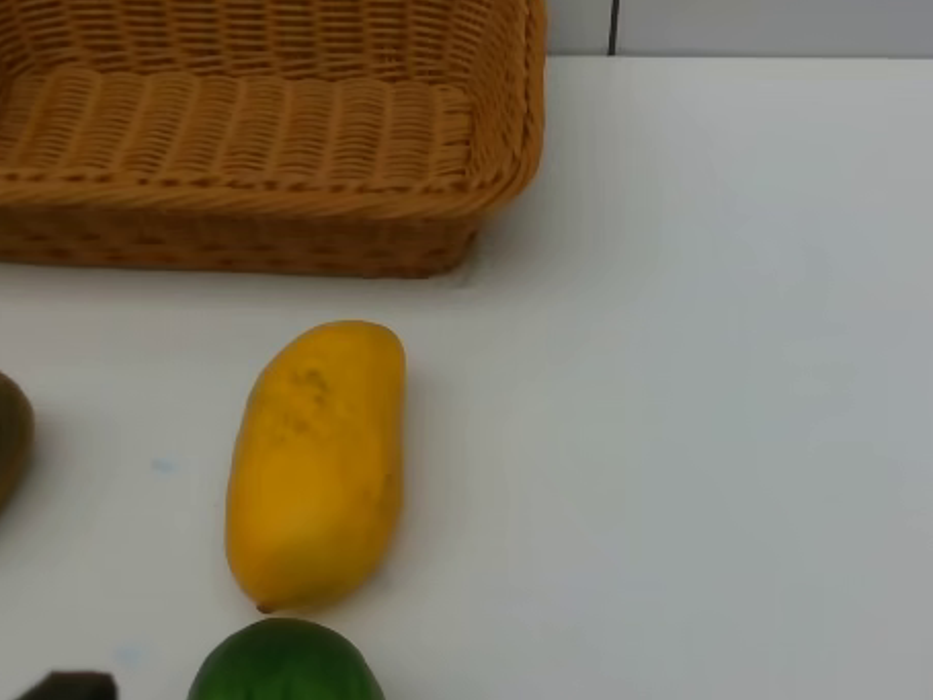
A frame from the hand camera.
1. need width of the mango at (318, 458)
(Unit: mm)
58 mm, roughly.
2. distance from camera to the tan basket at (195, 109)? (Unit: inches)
23.7 in.
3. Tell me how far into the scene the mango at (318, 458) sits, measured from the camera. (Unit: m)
Around 0.407 m.
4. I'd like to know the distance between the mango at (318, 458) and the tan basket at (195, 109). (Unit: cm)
Close to 26.7 cm.
